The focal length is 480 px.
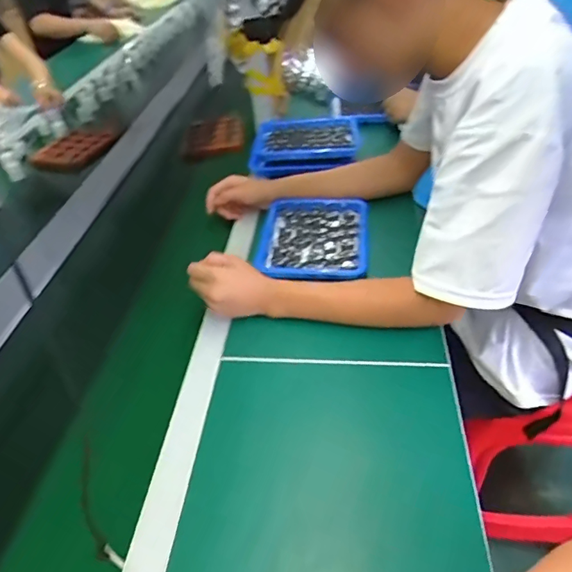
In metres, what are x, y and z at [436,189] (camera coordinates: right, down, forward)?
(0.178, -0.114, 0.566)

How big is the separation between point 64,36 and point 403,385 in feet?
7.13

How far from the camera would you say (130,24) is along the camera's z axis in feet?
7.66

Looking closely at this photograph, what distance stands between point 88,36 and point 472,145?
2.15 meters

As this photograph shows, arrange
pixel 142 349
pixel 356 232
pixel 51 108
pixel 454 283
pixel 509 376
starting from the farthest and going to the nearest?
pixel 51 108, pixel 142 349, pixel 356 232, pixel 509 376, pixel 454 283

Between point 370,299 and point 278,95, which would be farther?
point 278,95

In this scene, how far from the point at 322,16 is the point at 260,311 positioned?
0.39m

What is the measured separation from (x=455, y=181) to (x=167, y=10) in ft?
8.07

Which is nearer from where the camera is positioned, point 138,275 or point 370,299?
point 370,299

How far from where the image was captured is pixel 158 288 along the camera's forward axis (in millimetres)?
1100

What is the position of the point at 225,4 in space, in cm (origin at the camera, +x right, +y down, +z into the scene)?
(-13.0, -60.3, 102.1)

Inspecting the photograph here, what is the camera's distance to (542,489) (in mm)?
1180

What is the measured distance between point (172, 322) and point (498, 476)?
91.3cm

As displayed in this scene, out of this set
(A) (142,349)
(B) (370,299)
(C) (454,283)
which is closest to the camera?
(C) (454,283)

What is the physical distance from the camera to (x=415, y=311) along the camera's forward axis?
2.081 ft

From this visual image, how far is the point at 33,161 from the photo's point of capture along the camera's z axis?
3.911ft

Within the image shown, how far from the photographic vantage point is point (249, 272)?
66.6cm

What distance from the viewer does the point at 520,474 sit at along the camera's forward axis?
3.939 feet

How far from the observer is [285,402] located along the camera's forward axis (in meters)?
0.62

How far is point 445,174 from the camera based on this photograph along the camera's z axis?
21.53 inches

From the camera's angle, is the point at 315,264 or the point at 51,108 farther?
the point at 51,108

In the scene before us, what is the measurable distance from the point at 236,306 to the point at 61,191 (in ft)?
2.57

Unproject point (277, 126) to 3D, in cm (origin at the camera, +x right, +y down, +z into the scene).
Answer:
(-2.0, -36.1, 107.6)
